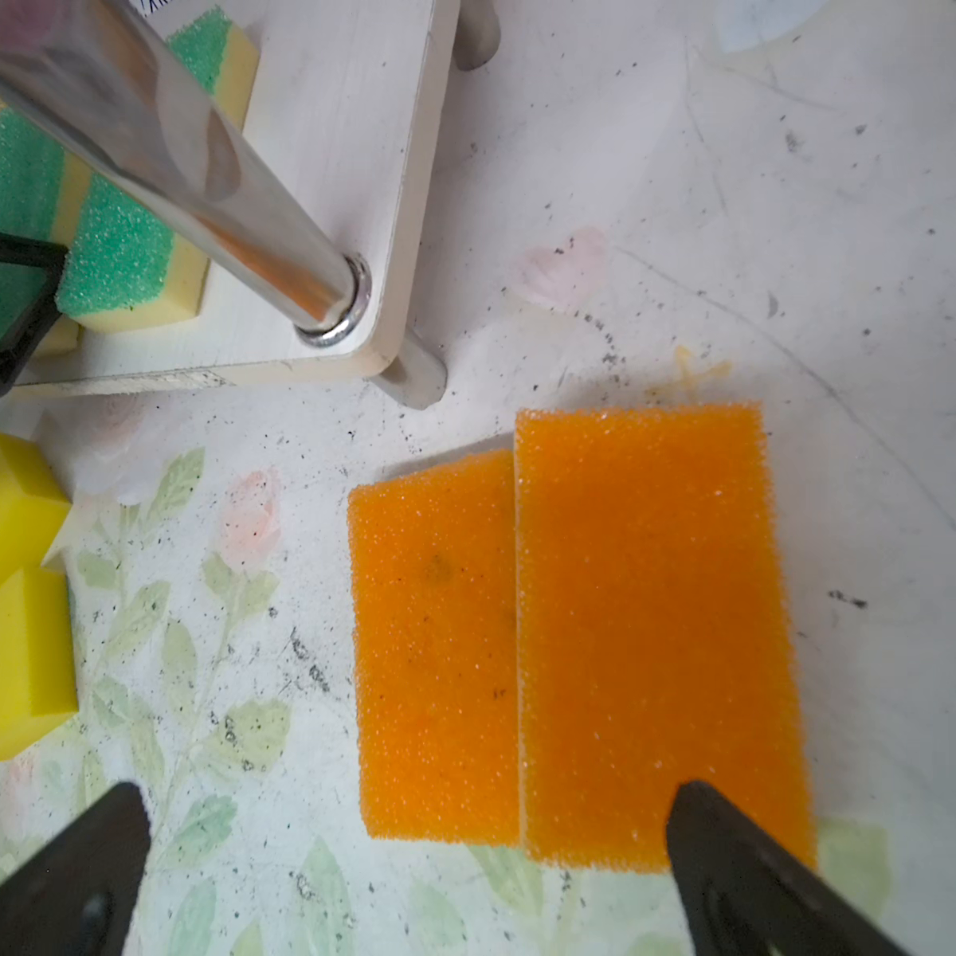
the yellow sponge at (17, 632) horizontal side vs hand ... left
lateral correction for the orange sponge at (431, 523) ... right
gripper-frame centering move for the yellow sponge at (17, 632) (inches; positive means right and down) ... -8.7, 4.3
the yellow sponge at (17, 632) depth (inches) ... 12.0
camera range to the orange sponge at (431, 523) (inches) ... 7.5
